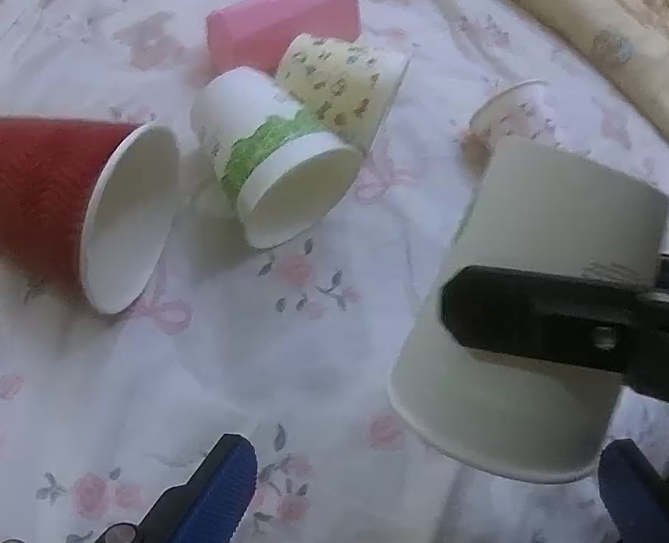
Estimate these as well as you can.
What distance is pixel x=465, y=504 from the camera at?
19.5 cm.
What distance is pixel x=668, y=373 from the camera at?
6.0 cm.
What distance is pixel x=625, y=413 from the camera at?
23.8 cm.
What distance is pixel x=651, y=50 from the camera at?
38.1 cm.
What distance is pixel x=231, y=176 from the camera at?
21.3 cm.
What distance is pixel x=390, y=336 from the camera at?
24.4 cm.
